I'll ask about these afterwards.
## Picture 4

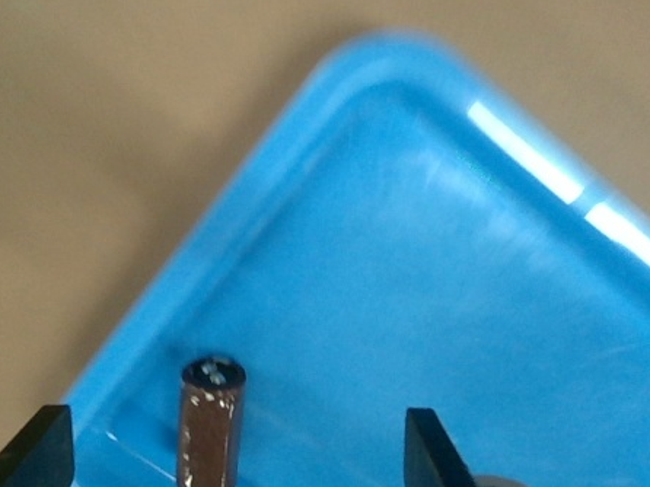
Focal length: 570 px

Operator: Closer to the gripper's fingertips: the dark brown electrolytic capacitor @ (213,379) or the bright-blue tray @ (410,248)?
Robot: The dark brown electrolytic capacitor.
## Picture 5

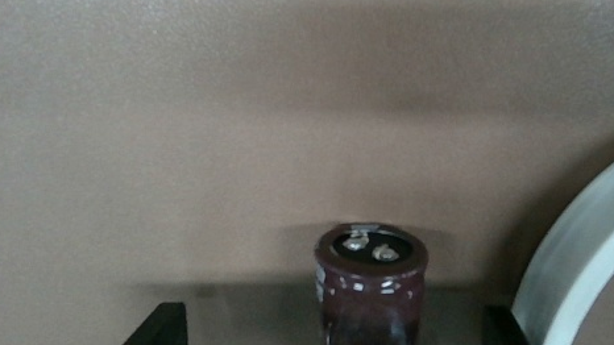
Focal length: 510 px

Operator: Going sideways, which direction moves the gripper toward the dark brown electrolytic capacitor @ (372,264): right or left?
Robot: Right.
